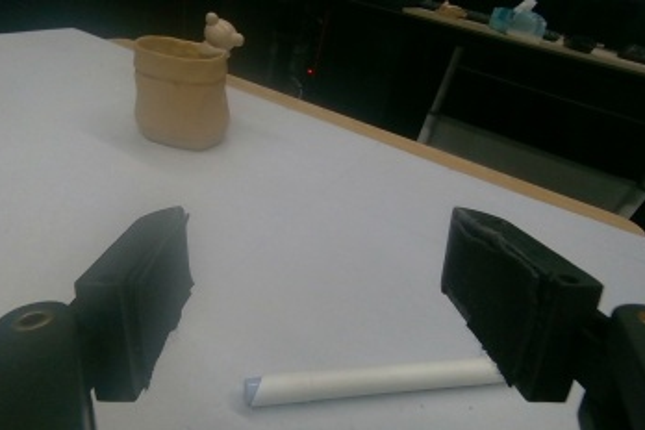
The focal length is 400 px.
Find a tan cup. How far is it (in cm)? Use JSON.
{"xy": [180, 75], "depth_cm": 32.0}
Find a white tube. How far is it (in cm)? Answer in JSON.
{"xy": [301, 386], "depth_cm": 17.2}
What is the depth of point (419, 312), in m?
0.237
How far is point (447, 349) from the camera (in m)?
0.218
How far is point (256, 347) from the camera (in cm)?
19.8
